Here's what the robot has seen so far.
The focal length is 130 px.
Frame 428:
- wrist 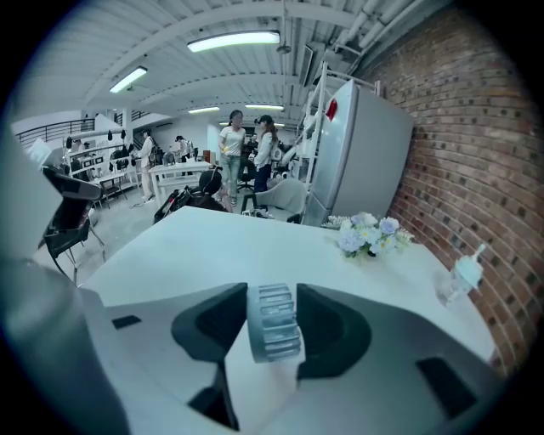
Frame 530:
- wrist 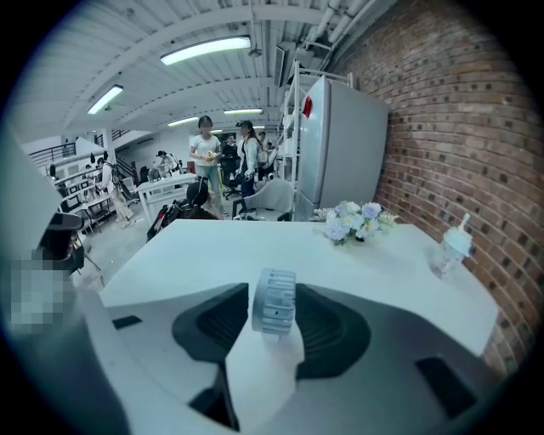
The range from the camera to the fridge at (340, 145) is 70.0 cm.
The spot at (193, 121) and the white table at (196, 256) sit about 583.3 cm from each other.
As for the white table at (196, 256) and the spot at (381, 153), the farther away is the spot at (381, 153).
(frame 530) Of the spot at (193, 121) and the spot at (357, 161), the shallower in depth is the spot at (357, 161).
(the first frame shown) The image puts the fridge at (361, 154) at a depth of 64.8 cm.
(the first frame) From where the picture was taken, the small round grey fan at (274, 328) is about 7.3 cm away.
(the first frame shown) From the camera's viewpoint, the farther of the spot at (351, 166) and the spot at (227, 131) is the spot at (227, 131).
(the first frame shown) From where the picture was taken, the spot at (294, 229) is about 43.2 cm away.
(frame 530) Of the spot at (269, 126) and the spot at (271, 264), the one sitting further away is the spot at (269, 126).
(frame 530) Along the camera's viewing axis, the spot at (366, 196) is 87.4 cm out.
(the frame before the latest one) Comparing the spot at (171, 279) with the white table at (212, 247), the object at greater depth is the white table at (212, 247).
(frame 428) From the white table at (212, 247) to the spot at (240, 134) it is 219.3 cm.
